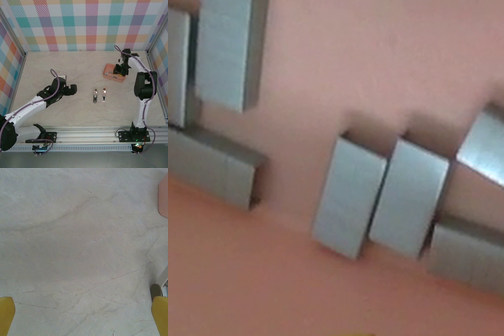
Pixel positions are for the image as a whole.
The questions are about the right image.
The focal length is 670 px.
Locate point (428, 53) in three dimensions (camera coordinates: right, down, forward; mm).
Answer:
(19, -23, 135)

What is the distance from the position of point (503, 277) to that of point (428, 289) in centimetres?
1.7

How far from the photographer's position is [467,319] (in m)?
0.14

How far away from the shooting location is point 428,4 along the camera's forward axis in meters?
0.13

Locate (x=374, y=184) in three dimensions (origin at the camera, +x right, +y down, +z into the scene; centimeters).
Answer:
(0.9, 0.3, 14.7)

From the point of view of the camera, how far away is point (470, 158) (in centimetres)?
13.2

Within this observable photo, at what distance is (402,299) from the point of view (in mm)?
148

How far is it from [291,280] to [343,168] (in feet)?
0.09

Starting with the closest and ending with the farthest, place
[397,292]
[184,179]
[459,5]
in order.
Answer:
[459,5] → [397,292] → [184,179]

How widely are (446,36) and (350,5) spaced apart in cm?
2.2

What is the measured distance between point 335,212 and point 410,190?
0.02 m

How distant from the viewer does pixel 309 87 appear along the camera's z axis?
0.494 ft

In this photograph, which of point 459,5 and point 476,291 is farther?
point 476,291

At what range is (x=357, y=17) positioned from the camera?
5.47 inches

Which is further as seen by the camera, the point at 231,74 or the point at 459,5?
the point at 231,74

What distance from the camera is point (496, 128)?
0.13 meters

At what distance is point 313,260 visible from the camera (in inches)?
6.16
